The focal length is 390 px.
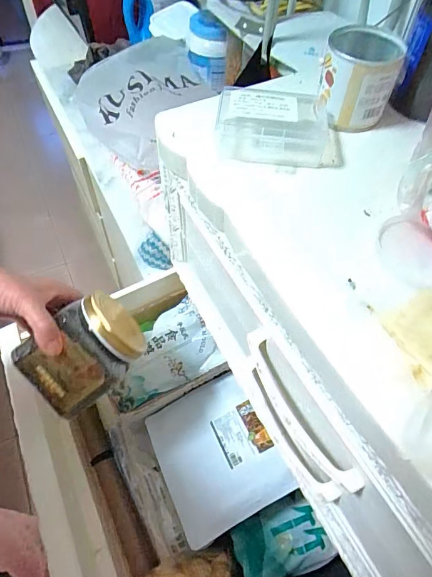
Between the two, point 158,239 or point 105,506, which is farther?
point 158,239

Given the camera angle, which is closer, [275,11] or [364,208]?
[364,208]

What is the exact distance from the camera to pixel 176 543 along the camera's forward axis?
53.7 cm

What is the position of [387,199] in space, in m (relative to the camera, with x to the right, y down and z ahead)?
(0.145, -0.075, 0.330)

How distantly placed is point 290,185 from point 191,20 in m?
0.806

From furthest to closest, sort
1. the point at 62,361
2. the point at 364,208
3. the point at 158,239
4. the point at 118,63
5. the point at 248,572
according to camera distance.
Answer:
the point at 118,63
the point at 158,239
the point at 248,572
the point at 62,361
the point at 364,208

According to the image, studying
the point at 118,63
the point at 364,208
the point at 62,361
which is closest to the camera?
the point at 364,208

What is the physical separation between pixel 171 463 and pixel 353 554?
231mm

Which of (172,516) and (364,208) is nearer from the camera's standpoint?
(364,208)

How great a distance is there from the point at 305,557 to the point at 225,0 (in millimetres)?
960

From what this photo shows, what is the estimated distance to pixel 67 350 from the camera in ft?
1.219

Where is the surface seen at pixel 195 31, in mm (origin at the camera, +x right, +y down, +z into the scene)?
(-48, -611, 927)

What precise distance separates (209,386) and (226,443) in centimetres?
8.7

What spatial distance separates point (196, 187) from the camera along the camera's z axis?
0.340m

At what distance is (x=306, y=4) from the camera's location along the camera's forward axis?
707mm

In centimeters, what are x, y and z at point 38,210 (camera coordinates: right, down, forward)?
(-78.2, -34.3, 171.8)

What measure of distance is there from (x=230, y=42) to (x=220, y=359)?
2.449ft

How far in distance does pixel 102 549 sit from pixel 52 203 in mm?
1542

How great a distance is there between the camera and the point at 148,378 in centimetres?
53.0

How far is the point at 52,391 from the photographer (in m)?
0.375

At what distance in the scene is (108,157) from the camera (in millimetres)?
852

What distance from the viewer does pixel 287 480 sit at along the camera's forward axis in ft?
1.524

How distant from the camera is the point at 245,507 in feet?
1.504
